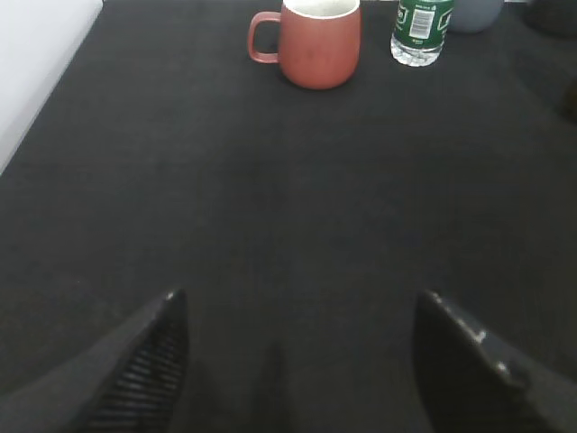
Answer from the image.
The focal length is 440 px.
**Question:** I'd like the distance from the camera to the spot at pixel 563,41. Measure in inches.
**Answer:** 21.5

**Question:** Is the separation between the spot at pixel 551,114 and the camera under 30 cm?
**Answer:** nope

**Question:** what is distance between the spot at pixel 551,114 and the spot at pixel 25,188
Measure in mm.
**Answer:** 500

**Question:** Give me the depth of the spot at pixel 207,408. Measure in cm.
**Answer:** 26.6

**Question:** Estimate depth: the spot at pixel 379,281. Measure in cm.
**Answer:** 32.3

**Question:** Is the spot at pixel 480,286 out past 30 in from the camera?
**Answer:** nope

